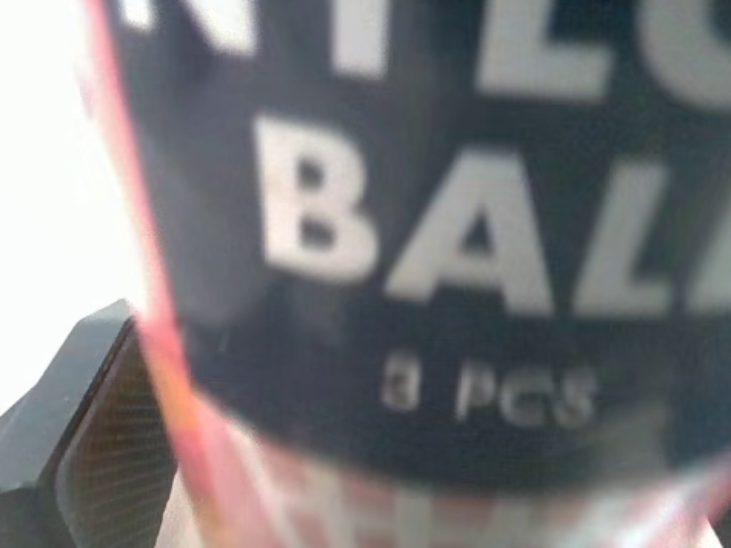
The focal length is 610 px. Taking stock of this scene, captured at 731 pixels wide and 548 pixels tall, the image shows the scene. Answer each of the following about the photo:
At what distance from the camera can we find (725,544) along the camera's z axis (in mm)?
72

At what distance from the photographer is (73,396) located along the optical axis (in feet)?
0.199

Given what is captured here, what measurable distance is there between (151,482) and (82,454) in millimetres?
14

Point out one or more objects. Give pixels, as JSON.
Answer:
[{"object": "tube", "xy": [485, 217]}]

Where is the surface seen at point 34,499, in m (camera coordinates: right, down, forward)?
(-0.030, 0.020, 0.054)

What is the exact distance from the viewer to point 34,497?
54 millimetres

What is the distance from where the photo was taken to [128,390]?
0.218 feet

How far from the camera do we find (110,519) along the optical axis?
6.3 centimetres

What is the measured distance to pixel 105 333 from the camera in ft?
0.220

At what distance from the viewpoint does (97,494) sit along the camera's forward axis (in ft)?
0.199

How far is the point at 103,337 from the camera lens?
2.62 inches

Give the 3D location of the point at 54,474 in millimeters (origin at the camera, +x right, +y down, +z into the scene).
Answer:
(-28, 18, 55)
